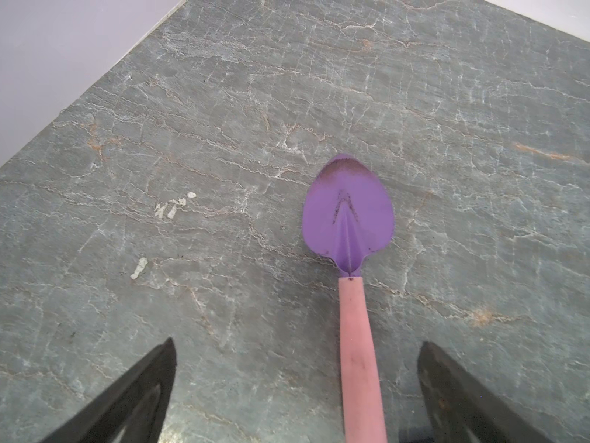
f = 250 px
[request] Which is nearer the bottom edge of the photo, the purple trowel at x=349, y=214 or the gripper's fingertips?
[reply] the gripper's fingertips
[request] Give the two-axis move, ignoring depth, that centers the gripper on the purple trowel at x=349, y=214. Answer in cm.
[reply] 4.6 centimeters right and 0.4 centimeters up
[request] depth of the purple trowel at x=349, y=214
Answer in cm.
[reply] 19.1 centimeters
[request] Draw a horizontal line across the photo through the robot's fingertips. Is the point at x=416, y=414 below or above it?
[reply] below
